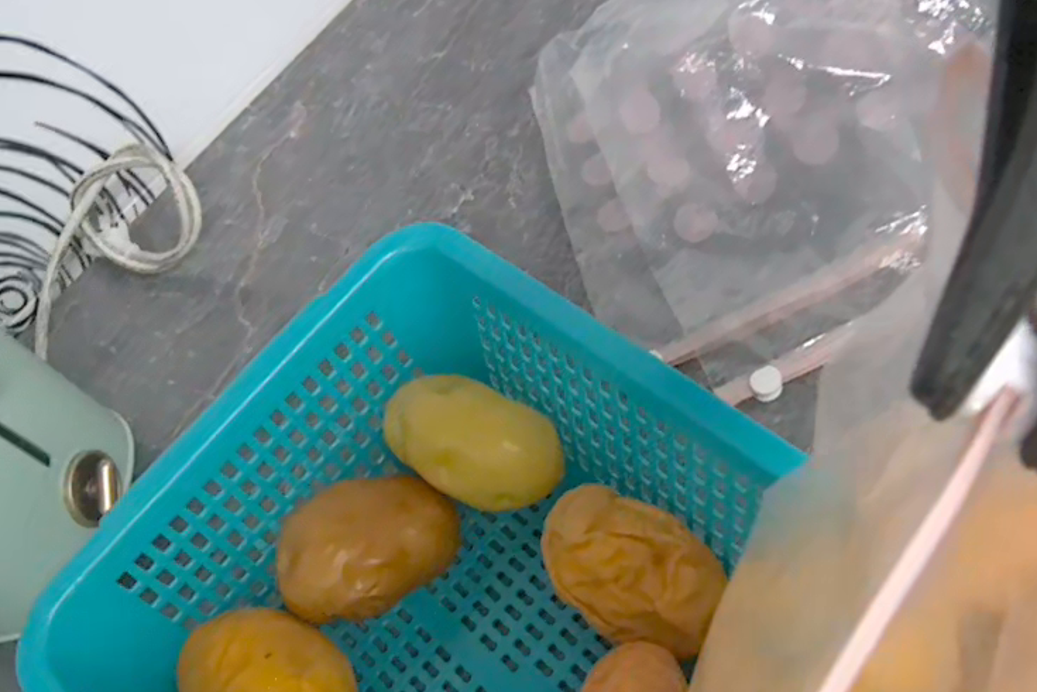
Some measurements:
The yellow-orange potato at (374, 535) — how wide is it in reality (centimeters)? Reply in plain English.
Answer: The estimated width of the yellow-orange potato at (374, 535) is 8.4 cm.
How far back from the lens is the yellow-orange potato at (374, 535) (centimeters)? Reply in plain English.
Answer: The yellow-orange potato at (374, 535) sits 44.0 cm from the camera.
